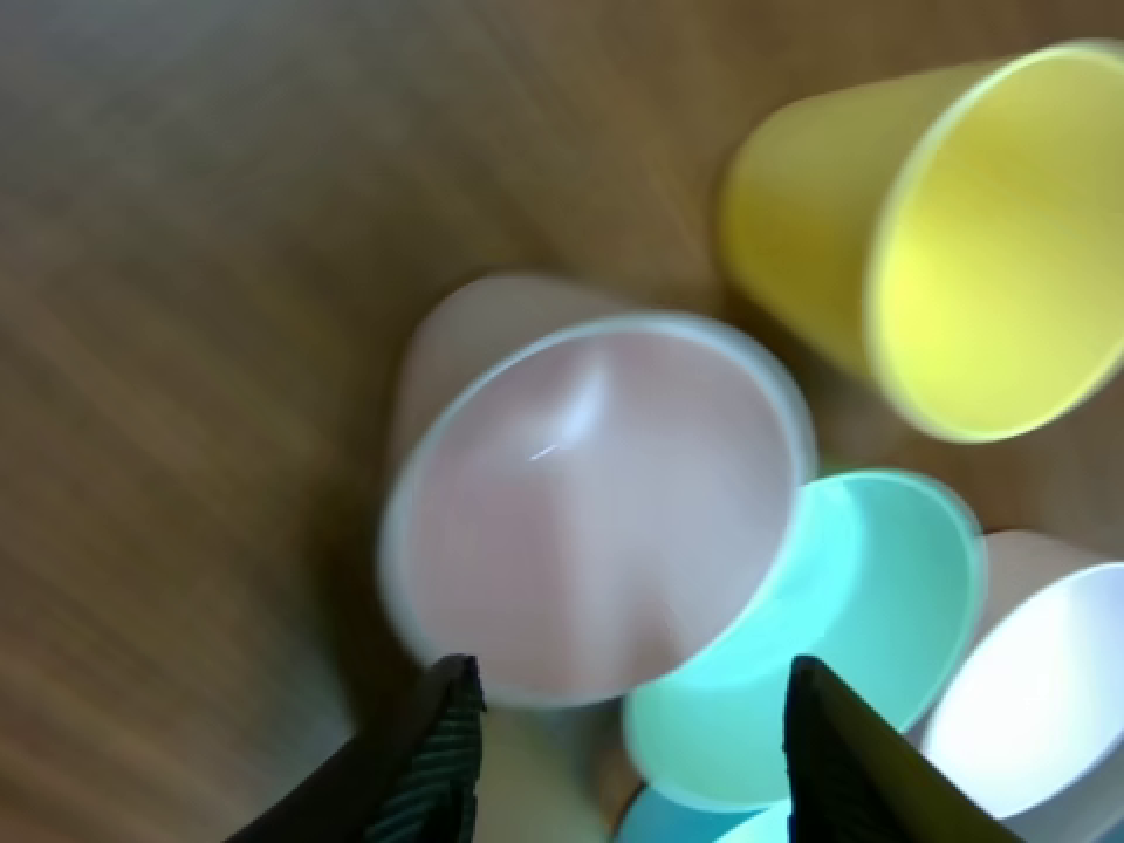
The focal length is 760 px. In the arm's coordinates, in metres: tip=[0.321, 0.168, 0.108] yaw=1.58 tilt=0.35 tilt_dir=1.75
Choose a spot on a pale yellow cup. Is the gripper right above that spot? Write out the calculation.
Pale yellow cup: pixel (961, 200)
Where the gripper would land: (480, 379)
Gap right in the picture ≈ 0.121 m
Gap up in the picture ≈ 0.047 m
Picture right, in the arm's axes = (cos(yaw), sin(yaw)) = (cos(1.58), sin(1.58)) = (-0.009, 1.000)
Picture up, in the arm's axes = (-sin(yaw), cos(yaw)) = (-1.000, -0.009)
Move = gap right * picture right + gap up * picture up = 0.121 * (-0.009, 1.000) + 0.047 * (-1.000, -0.009) = (-0.048, 0.121) m
Target = tip + move = (0.321, 0.168) + (-0.048, 0.121) = (0.273, 0.289) m
Distance to move = sqrt((-0.048)^2 + 0.121^2) = 0.130 m
Lined up (within 0.02 m)? 0.130 >= 0.02, so no
